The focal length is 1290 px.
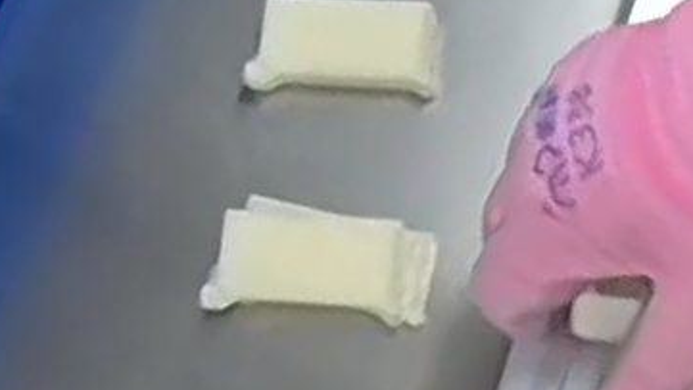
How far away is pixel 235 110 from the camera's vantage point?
0.578 meters

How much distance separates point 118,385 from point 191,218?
79 mm

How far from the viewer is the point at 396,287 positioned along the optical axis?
526 millimetres

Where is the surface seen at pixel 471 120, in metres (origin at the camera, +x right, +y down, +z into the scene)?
(0.055, -0.033, 0.562)

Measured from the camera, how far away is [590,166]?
0.303 metres

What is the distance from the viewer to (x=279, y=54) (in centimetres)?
55.5

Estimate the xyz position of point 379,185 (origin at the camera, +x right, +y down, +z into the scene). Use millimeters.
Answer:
(14, -4, 560)

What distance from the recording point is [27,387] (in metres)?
0.564

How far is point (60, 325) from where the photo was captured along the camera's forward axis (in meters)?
0.567

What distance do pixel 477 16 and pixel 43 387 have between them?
0.810 feet

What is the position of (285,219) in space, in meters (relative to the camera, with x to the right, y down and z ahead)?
(-0.024, 0.010, 0.529)

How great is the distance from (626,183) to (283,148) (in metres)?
0.289

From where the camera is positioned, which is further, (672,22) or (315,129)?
(315,129)

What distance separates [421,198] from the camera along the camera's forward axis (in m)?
0.553

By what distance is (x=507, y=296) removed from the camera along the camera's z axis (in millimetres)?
332

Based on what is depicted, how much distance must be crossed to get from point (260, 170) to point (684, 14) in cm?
28.0

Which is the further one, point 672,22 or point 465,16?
point 465,16

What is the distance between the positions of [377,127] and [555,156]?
0.861 ft

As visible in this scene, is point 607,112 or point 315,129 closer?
point 607,112

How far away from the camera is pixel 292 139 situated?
57.1 centimetres
